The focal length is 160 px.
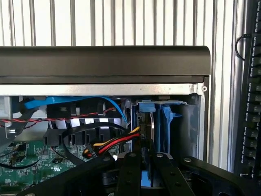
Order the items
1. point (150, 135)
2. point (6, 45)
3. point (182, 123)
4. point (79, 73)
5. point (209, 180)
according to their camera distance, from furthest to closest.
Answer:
1. point (6, 45)
2. point (182, 123)
3. point (150, 135)
4. point (79, 73)
5. point (209, 180)

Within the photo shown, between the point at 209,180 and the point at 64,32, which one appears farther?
the point at 64,32

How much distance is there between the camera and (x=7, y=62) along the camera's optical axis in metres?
0.15

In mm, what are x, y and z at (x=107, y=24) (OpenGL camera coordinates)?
(-44, 148, -314)

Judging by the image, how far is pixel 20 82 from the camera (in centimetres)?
15.1

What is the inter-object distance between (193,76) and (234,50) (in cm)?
23.7

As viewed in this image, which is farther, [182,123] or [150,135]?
[182,123]

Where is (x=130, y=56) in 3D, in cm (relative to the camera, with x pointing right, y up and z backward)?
(0.0, 4.0, -14.9)

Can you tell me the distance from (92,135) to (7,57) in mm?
137

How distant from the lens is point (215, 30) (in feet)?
1.03

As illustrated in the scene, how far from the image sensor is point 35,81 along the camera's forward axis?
0.15 m

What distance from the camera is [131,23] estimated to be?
314 millimetres

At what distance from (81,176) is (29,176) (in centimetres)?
30.4

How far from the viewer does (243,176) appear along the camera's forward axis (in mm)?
312

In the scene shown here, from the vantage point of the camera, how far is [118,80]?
0.494ft

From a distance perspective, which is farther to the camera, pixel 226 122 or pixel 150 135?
pixel 226 122

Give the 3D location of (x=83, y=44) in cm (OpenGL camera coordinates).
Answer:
(-9.3, 10.9, -31.7)

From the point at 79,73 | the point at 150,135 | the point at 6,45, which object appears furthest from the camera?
the point at 6,45

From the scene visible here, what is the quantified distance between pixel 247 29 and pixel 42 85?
370 mm

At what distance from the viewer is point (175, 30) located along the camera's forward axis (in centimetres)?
31.5

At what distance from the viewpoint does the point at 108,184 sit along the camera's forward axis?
0.319 feet

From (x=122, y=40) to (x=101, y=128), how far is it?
0.18 meters

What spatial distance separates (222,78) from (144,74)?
0.808ft
